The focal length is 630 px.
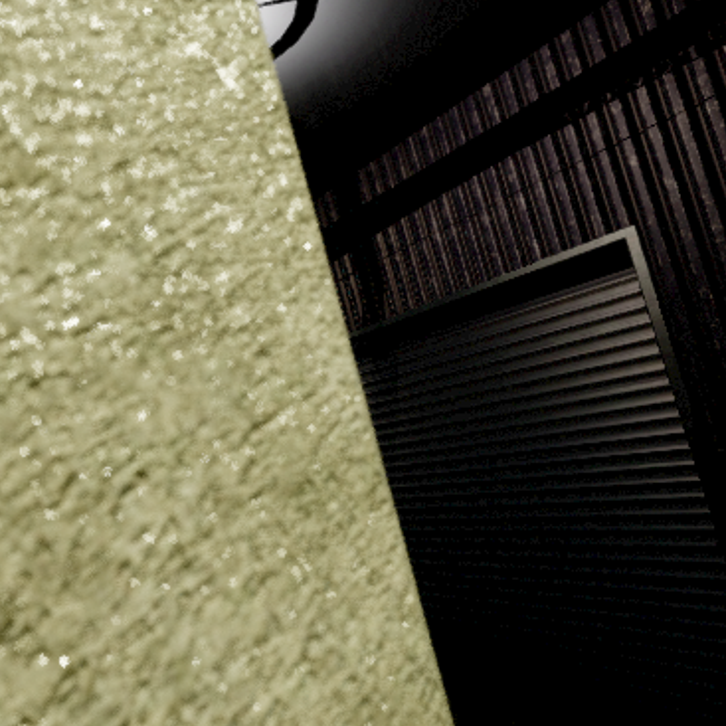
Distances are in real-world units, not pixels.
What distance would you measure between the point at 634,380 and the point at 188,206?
4.56m

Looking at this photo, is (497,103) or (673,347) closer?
(673,347)

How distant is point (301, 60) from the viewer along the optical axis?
11.5 feet

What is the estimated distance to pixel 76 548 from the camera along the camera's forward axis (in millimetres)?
253

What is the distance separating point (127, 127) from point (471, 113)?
476cm

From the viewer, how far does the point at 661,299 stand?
3.89 m

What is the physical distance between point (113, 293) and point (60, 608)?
13cm

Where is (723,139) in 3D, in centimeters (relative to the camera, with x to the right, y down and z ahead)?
(201, -125, 347)

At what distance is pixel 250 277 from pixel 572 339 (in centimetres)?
466

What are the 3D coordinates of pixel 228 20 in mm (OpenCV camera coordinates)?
(-77, -197, 353)

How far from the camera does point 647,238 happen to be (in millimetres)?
3875

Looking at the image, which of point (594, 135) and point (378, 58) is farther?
point (594, 135)

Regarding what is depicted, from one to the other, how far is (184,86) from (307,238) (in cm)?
10

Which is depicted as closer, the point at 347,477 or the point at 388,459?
the point at 347,477

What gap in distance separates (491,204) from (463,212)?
26 centimetres

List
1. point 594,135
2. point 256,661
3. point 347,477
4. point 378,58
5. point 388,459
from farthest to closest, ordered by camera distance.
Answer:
point 388,459
point 594,135
point 378,58
point 347,477
point 256,661

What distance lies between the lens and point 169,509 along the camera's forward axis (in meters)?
0.28

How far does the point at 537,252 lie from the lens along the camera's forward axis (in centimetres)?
445

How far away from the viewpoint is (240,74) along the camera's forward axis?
1.15 feet

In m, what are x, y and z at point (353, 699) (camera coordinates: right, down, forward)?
(0.00, 0.16, 0.32)

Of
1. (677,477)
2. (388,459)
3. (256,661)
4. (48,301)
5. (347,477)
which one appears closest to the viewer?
(48,301)

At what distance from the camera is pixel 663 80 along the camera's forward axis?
3.63 meters

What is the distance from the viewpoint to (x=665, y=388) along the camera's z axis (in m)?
4.26
